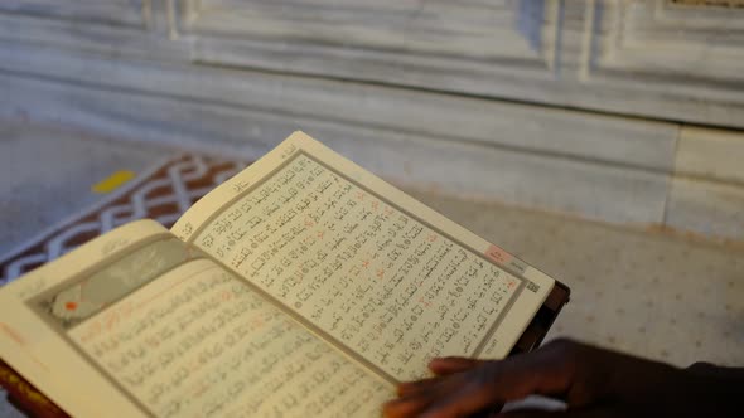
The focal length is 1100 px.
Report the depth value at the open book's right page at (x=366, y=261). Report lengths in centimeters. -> 68.0 cm.
